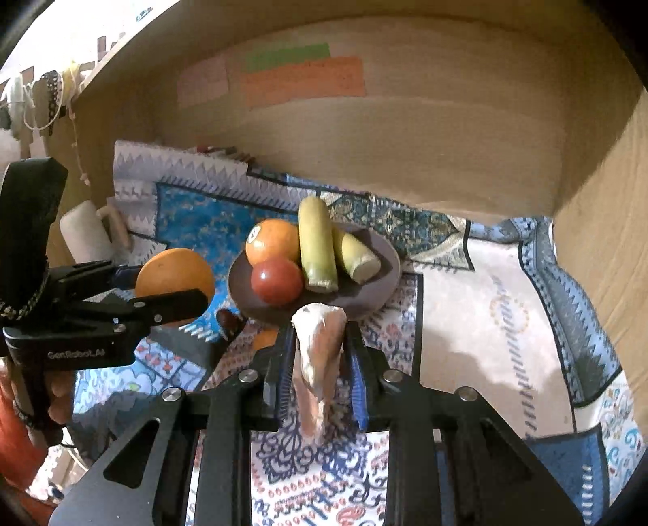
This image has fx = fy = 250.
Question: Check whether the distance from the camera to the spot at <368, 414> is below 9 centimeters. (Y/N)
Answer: Y

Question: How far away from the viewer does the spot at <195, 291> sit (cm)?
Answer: 14.6

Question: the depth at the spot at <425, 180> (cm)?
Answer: 32.9

